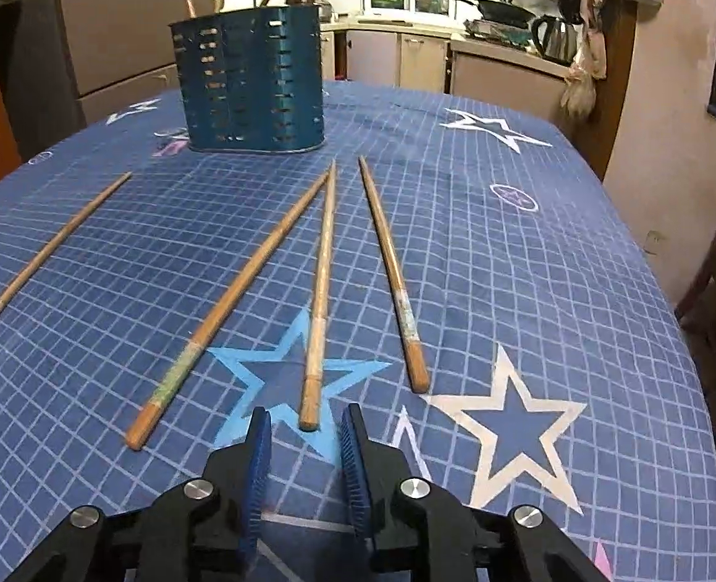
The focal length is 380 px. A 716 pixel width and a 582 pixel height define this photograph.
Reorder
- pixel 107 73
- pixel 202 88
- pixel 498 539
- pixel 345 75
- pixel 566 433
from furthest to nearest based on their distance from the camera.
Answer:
pixel 345 75, pixel 107 73, pixel 202 88, pixel 566 433, pixel 498 539

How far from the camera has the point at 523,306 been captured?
0.187 metres

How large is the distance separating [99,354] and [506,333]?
19.5cm

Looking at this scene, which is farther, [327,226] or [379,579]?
[327,226]

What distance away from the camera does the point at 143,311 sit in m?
0.171

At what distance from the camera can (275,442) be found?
0.126m

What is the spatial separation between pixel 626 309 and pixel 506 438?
0.434 feet

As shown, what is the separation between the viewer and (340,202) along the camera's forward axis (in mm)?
258

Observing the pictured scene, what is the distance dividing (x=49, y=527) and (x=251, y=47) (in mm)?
347

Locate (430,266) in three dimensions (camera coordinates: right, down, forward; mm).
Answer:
(40, -14, 207)

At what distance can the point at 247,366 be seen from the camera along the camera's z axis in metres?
0.150

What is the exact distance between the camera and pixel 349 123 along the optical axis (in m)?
0.407

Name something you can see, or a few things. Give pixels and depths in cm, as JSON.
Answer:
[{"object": "kettle", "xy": [552, 35], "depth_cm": 113.0}]

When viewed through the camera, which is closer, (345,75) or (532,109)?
(532,109)

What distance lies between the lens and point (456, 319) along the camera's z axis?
6.99 inches

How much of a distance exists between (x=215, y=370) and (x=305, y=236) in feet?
0.342

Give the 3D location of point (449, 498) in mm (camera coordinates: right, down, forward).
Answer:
(21, 44, 72)

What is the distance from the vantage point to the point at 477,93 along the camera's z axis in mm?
1283
